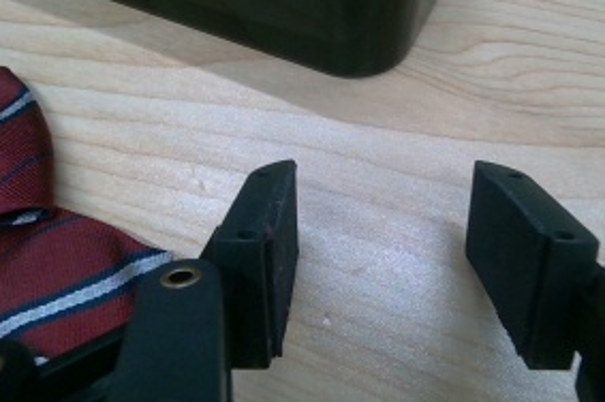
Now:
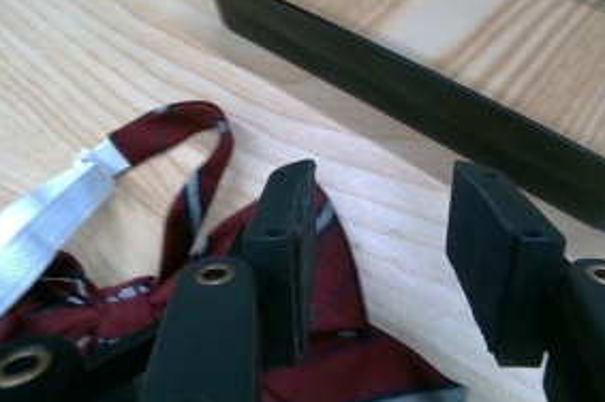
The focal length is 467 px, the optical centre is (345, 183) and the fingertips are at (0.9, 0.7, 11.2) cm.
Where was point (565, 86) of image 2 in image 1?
out of view
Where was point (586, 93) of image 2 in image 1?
out of view
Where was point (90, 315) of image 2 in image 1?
out of view
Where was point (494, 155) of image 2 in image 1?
[231, 24]
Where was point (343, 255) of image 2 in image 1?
[27, 140]
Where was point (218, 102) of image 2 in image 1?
out of view
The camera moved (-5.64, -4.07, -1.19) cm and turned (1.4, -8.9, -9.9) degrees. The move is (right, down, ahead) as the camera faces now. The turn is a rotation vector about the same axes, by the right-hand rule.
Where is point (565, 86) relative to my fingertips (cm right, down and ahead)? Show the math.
Match in image 1: out of view, so can't triangulate
Depth ≈ 16.7 cm
Right of the camera = (x − centre x) × depth / focal length = (565 − 345) × 16.7 / 467 = 7.9 cm
Down from the camera = (y − centre y) × depth / focal length = (86 − 183) × 16.7 / 467 = -3.5 cm
From the fingertips = (right, down, depth) − fingertips = (7.9, -3.5, 16.7) − (0.9, 0.7, 11.2) = (7.0, -4.2, 5.5) cm
Would the fingertips close on that exact spot? no
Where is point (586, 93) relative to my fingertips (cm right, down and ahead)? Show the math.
Match in image 1: out of view, so can't triangulate
Depth ≈ 16.5 cm
Right of the camera = (x − centre x) × depth / focal length = (586 − 345) × 16.5 / 467 = 8.5 cm
Down from the camera = (y − centre y) × depth / focal length = (93 − 183) × 16.5 / 467 = -3.2 cm
From the fingertips = (right, down, depth) − fingertips = (8.5, -3.2, 16.5) − (0.9, 0.7, 11.2) = (7.6, -3.9, 5.3) cm
Would the fingertips close on that exact spot? no
